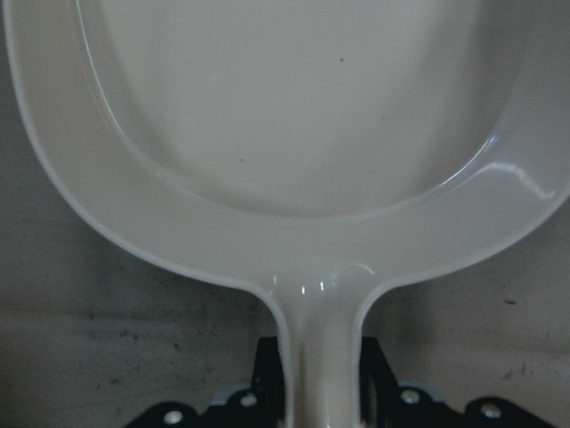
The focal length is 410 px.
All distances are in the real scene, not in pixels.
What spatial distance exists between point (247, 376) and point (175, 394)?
0.138ft

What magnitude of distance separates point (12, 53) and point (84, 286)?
0.399 feet

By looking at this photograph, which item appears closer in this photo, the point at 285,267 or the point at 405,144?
the point at 285,267

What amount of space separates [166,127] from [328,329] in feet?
0.395

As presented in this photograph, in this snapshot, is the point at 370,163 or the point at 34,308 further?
the point at 34,308

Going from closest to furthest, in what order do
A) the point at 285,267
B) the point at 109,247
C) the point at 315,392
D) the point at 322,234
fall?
1. the point at 315,392
2. the point at 285,267
3. the point at 322,234
4. the point at 109,247

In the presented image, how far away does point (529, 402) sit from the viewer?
0.234 m

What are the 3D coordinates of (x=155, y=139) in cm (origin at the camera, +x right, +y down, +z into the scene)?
(-6.3, -3.6, 19.8)

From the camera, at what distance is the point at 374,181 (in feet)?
0.662

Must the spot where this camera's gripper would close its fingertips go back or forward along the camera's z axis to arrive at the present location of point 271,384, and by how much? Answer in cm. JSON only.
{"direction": "back", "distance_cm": 3.6}

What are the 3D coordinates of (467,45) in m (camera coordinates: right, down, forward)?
(0.083, -0.078, 0.192)

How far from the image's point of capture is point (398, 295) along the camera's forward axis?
222 mm

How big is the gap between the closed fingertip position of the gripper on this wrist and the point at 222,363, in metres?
0.088

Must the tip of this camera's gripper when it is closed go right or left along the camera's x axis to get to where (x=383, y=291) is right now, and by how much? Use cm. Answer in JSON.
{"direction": "right", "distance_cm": 2.3}

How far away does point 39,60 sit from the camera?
0.160m

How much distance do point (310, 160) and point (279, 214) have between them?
0.100 ft

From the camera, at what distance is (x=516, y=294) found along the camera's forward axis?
22.1 cm

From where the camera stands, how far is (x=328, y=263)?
16.5cm

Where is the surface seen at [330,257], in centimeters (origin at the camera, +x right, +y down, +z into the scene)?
(1.8, 1.8, 17.0)

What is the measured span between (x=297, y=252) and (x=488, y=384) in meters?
0.147

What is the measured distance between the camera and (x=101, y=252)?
21.7cm

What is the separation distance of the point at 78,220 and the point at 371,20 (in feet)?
0.572

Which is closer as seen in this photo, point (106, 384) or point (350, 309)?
point (350, 309)

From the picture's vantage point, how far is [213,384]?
0.763 feet

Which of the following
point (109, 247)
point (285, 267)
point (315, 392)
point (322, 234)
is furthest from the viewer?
point (109, 247)

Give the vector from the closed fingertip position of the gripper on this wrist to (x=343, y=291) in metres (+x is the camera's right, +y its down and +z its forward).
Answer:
(0.010, -0.029, -0.004)

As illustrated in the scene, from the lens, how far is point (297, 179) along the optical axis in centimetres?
20.3
